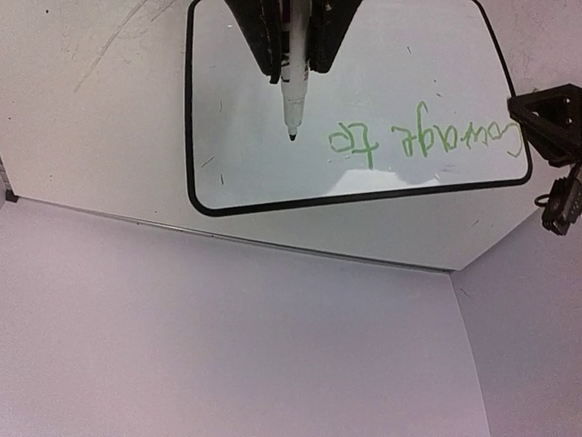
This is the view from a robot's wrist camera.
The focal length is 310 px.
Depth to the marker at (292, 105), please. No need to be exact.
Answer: 115 millimeters, roughly.
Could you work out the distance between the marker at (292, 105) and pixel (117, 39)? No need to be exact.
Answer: It's about 301 millimeters.
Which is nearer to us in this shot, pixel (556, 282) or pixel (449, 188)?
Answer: Closer: pixel (449, 188)
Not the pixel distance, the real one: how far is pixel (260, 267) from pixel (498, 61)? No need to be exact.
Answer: It's about 536 millimeters.
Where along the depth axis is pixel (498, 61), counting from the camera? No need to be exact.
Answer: 229 millimeters or so.
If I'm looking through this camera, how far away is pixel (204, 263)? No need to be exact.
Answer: Somewhere near 577 millimeters.
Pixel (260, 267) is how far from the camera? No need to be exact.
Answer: Roughly 625 millimeters from the viewpoint.
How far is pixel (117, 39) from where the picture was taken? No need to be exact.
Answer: Around 272 millimeters.
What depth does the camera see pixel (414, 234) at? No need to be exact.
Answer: It's about 638 millimeters away.
